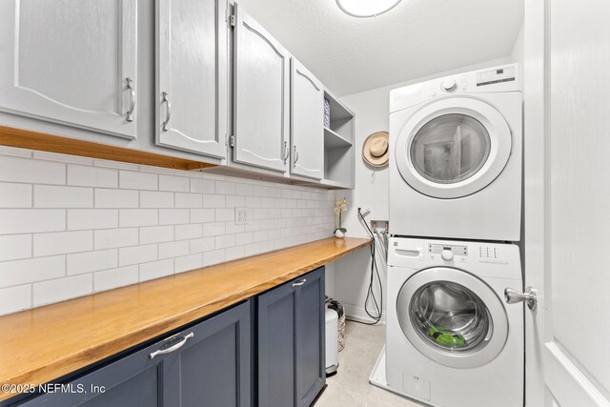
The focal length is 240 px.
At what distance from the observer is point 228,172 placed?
4.89ft

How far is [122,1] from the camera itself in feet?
2.65

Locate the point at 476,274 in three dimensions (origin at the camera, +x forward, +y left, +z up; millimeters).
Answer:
(1470, -1028, -424)

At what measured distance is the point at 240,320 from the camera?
0.99m

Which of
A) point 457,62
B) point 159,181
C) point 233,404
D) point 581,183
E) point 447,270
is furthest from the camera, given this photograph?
point 457,62

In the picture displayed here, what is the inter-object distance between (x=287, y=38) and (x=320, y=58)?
1.22 feet

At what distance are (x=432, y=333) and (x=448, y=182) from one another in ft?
3.29

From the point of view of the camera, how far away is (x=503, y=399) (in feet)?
4.58

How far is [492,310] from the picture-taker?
1.41 meters

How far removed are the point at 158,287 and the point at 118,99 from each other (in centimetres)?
76

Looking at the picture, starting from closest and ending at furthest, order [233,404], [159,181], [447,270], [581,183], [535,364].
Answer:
[581,183]
[535,364]
[233,404]
[159,181]
[447,270]

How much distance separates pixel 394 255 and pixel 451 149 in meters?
0.84

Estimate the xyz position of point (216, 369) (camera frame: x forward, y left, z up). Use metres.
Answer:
(0.91, 0.33, -0.61)

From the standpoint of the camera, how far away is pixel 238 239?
65.5 inches

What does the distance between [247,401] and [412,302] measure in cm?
114

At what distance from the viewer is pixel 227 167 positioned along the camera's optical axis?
1.26 m

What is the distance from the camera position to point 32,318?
2.50 feet

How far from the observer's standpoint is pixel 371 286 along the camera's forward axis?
2768 millimetres

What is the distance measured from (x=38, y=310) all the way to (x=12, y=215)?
1.07 feet

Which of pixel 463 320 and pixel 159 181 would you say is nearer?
pixel 159 181

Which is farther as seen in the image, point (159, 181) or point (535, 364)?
point (159, 181)

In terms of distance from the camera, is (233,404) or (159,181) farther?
(159,181)

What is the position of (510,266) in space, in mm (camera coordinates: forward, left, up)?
(1426, -1198, -367)
